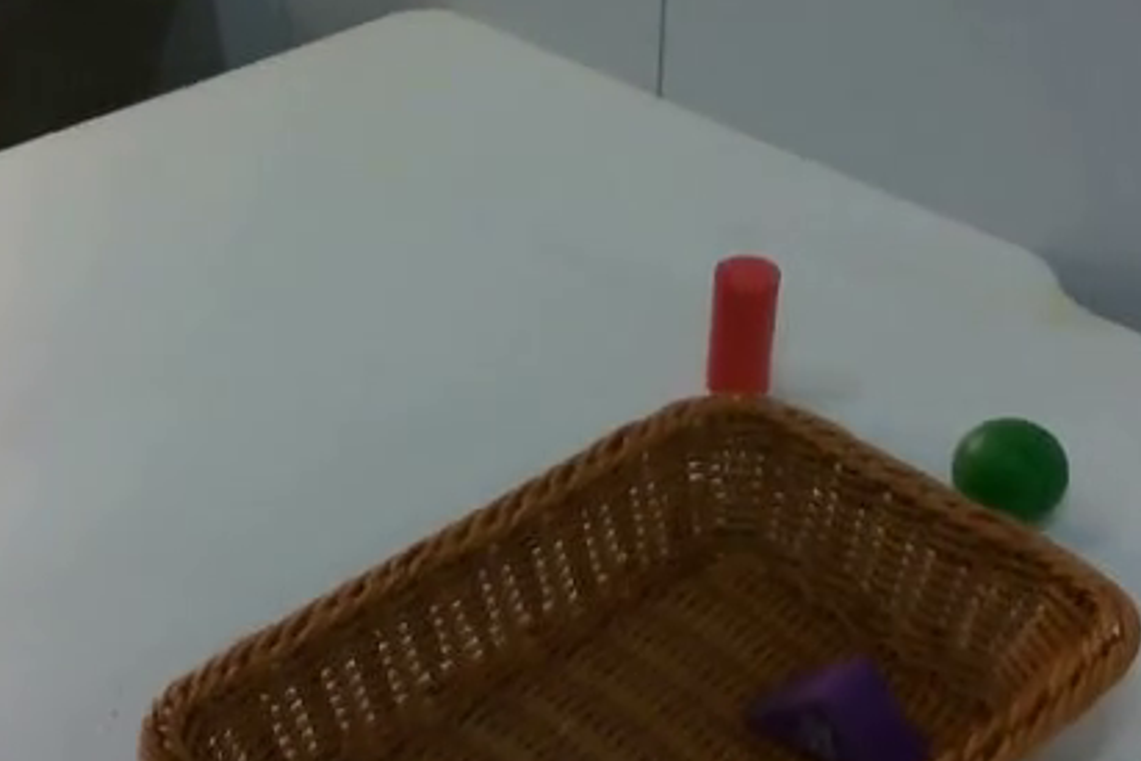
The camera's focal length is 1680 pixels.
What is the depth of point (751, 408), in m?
0.66
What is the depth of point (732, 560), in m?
0.67
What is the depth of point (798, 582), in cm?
65.4
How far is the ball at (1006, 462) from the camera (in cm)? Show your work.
Real size ≈ 4.5 cm
Endpoints: (958, 443), (1066, 486)
Size in pixels = sqrt((1066 - 958)^2 + (486 - 443)^2) = 116 px
Depth = focal length * real size / size in pixels = 1680 * 4.5 / 116 = 65.2 cm
